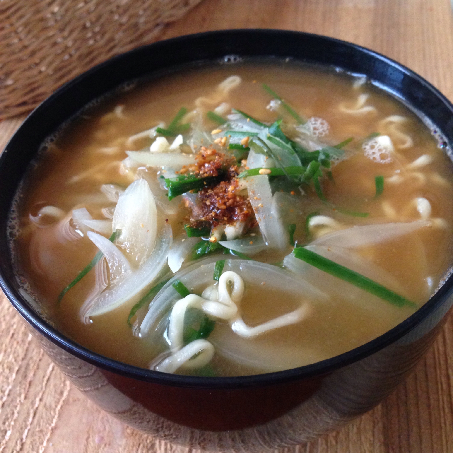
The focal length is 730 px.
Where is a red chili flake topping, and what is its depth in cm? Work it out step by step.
Location: (219, 194)
Opposite edges: (203, 146), (228, 224)
Span in pixels = √((228 - 203)² + (224 - 146)²) = 82 px
Real span ≈ 2.9 cm
Depth = focal length × real span / span in pixels = 730 × 2.9 / 82 = 25.8 cm
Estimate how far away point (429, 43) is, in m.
0.370
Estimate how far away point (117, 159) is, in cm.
29.7
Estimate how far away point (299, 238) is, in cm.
25.2
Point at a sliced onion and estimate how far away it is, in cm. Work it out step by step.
Location: (237, 267)
Opposite edges: (156, 294), (323, 291)
Span in pixels = √((323 - 156)² + (294 - 291)²) = 167 px
Real span ≈ 5.5 cm
Depth = focal length × real span / span in pixels = 730 × 5.5 / 167 = 24.0 cm
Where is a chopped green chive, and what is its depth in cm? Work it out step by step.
Location: (350, 276)
Opposite edges: (294, 249), (415, 305)
Span in pixels = √((415 - 294)² + (305 - 249)²) = 133 px
Real span ≈ 4.3 cm
Depth = focal length × real span / span in pixels = 730 × 4.3 / 133 = 23.6 cm
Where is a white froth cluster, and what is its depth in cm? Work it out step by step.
Location: (379, 149)
Opposite edges: (362, 146), (392, 152)
Span in pixels = √((392 - 362)² + (152 - 146)²) = 31 px
Real span ≈ 1.2 cm
Depth = focal length × real span / span in pixels = 730 × 1.2 / 31 = 28.3 cm
